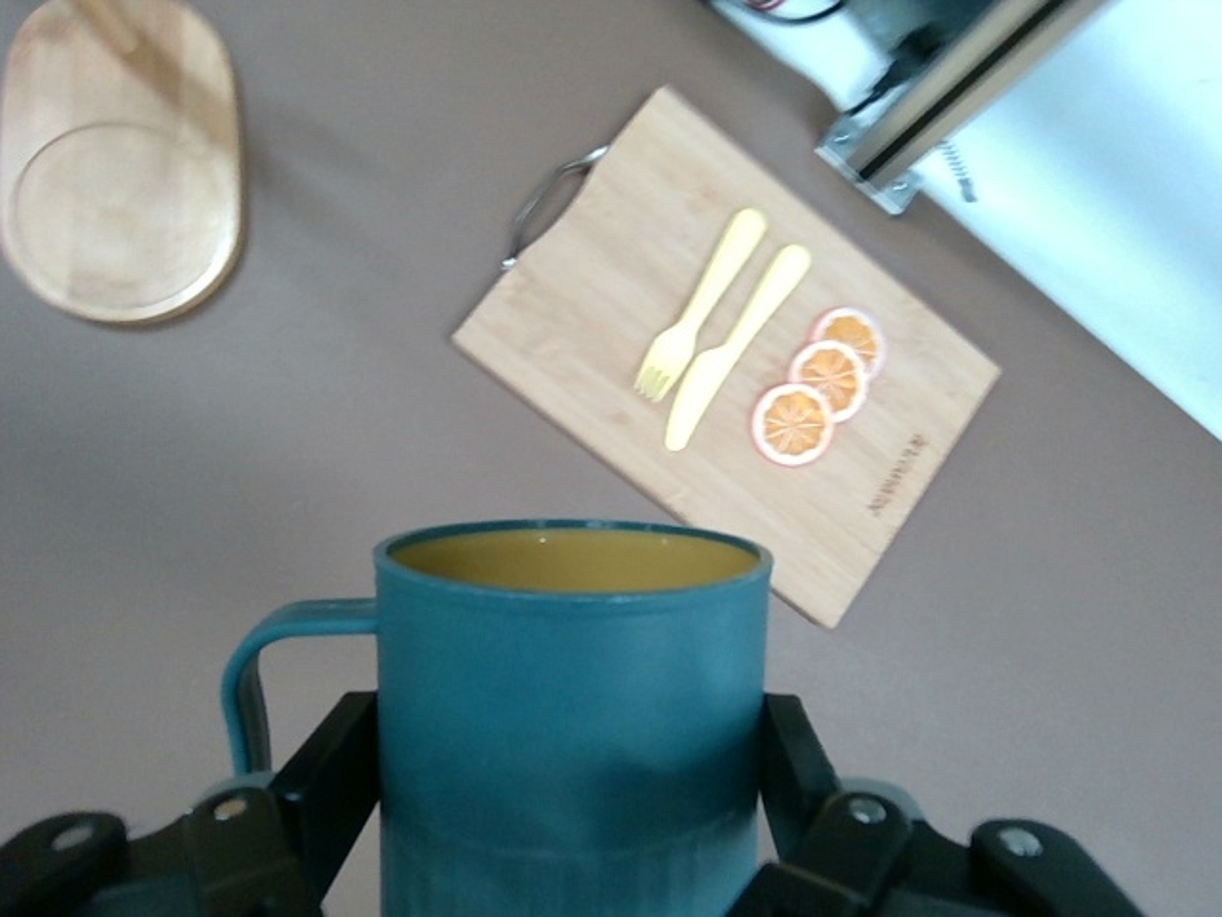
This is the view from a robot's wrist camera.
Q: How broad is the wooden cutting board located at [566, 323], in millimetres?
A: Approximately 322 mm
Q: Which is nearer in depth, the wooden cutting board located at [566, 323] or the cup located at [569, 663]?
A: The cup
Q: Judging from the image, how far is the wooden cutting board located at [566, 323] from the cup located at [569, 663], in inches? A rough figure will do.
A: Approximately 16 in
